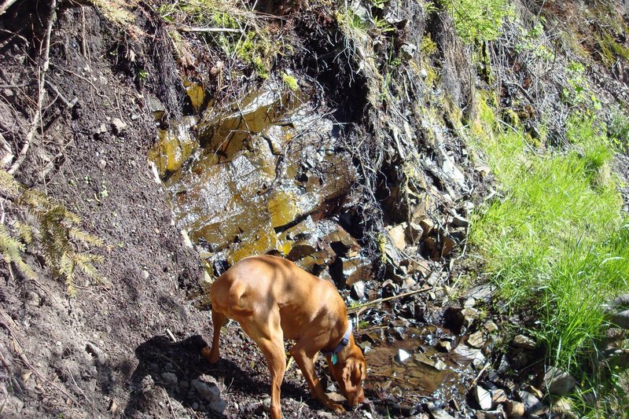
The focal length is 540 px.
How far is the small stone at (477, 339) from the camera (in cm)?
477.7
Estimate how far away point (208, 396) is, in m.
3.520
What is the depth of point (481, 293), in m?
5.281
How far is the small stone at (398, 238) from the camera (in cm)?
566.4
